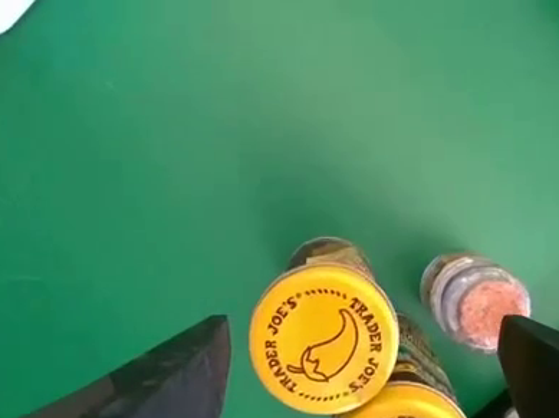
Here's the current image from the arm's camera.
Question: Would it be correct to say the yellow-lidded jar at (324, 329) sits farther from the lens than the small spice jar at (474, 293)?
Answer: no

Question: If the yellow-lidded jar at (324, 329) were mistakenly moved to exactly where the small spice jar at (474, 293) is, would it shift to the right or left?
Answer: right

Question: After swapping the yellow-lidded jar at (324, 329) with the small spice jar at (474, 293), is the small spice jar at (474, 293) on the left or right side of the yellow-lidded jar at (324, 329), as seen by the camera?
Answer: left

